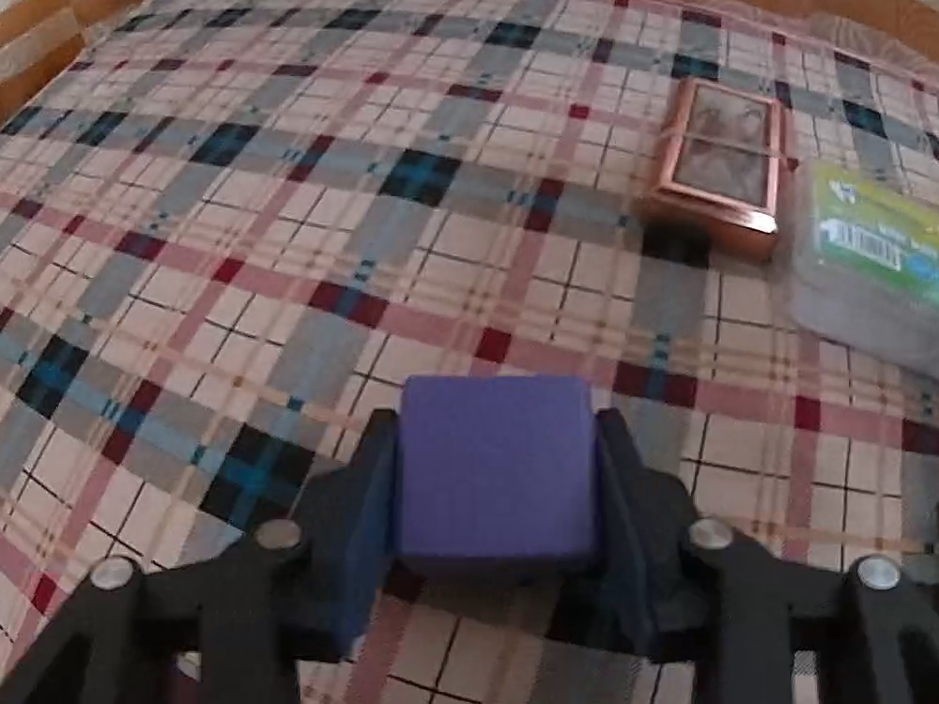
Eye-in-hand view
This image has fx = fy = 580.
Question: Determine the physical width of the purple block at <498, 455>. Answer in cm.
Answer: 3.7 centimetres.

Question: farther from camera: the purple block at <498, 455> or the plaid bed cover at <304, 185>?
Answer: The plaid bed cover.

